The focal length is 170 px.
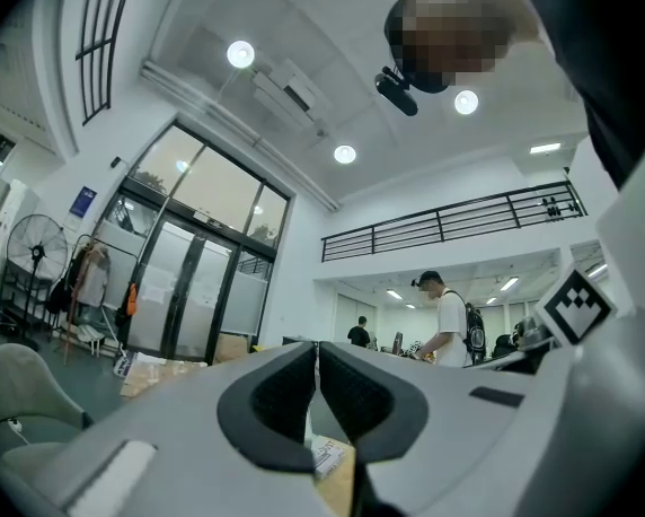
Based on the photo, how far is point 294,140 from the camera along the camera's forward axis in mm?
4021

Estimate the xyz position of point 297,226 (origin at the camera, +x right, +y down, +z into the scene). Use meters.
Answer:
(-0.627, -0.804, 4.175)

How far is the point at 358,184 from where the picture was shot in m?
4.696

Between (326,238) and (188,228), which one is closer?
(188,228)

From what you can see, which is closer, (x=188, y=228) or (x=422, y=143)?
(x=188, y=228)

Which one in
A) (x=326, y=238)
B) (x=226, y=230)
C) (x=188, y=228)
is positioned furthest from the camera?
(x=326, y=238)

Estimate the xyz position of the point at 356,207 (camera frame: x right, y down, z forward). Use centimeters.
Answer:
(95.7, -141.9, 459.2)

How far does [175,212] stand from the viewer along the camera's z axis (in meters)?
2.287

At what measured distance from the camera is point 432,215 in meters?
3.105

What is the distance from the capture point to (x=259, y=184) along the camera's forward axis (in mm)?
3858

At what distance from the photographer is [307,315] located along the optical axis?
3997mm

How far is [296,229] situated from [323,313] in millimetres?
2293

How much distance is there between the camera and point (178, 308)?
2.183 m

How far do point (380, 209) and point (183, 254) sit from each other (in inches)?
167.88

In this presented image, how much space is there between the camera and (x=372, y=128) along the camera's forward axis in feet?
11.421

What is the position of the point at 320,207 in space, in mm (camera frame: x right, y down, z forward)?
(-43, -1544, 5011)

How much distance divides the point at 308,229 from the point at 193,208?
273.9 cm

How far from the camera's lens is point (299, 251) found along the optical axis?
161.67 inches

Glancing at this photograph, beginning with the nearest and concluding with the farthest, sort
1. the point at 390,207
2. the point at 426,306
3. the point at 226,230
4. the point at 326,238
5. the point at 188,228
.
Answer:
the point at 188,228 < the point at 226,230 < the point at 390,207 < the point at 326,238 < the point at 426,306

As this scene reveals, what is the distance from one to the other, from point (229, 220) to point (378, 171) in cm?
393.5

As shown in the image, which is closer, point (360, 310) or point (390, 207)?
point (390, 207)

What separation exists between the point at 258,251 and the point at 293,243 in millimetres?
867

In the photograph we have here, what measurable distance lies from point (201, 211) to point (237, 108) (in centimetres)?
268.4
